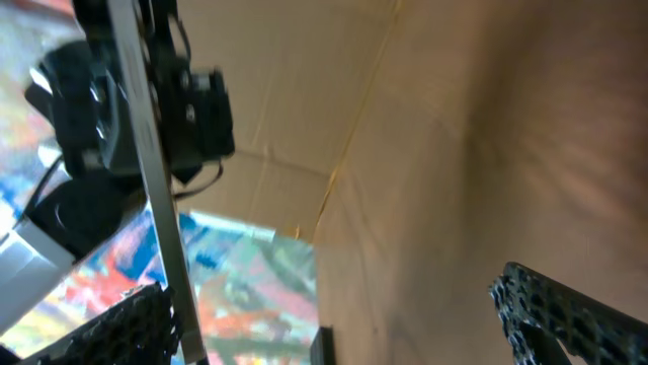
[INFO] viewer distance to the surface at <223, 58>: 71.5 cm.
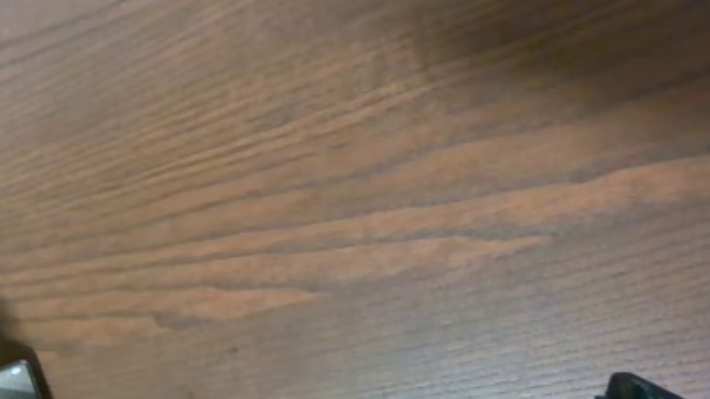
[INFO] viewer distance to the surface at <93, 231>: 33.8 cm.
